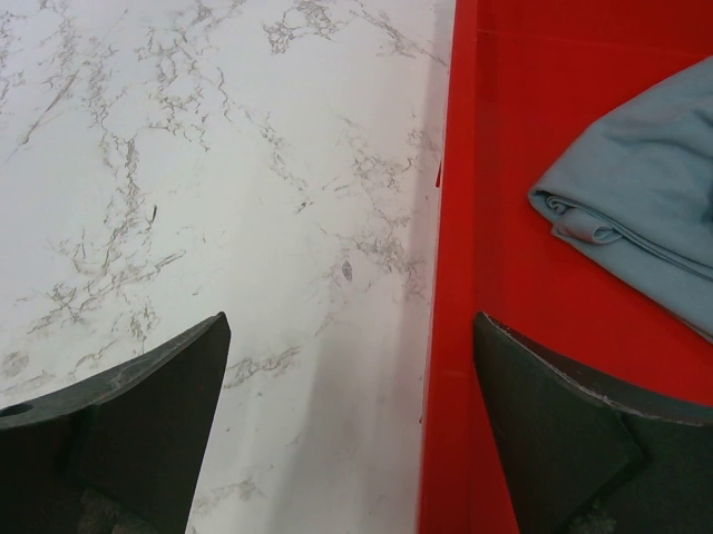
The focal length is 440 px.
In the left-right direction, the marble seen at column 212, row 156 is displaced from the claw by 4 in left.
To reach the red tray seen at column 543, row 66, the hand has to go right.
The marble seen at column 212, row 156 is at a depth of 12 in.
Counting only the direction the gripper points, the red tray seen at column 543, row 66 is ahead of the jaw tips by 11 in.
